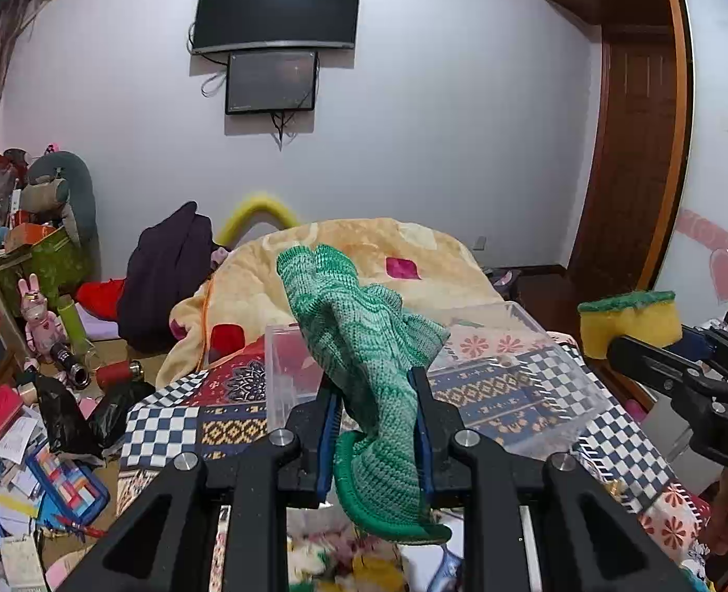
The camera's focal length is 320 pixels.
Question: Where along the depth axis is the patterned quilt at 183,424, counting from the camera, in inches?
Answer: The patterned quilt at 183,424 is at a depth of 10.0 in.

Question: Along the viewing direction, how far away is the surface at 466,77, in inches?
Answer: Along the camera's viewing axis, the surface at 466,77 is 52.6 in out.

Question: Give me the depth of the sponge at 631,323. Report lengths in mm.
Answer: The estimated depth of the sponge at 631,323 from the camera is 113 mm.

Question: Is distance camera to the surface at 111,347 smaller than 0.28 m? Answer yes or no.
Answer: No.

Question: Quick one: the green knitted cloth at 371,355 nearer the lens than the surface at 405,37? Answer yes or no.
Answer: Yes.

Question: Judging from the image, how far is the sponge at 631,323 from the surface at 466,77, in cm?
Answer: Measured point to point, the sponge at 631,323 and the surface at 466,77 are 173.3 cm apart.

